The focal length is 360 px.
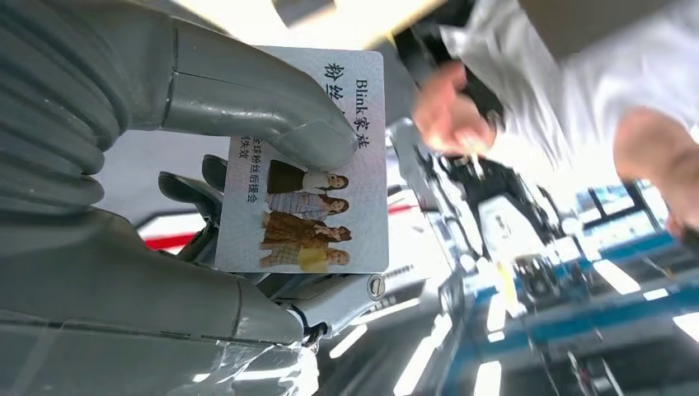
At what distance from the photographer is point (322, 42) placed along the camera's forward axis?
1.747 ft

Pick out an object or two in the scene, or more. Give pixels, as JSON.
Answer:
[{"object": "pale printed ID card", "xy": [363, 205]}]

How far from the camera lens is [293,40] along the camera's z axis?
504 mm
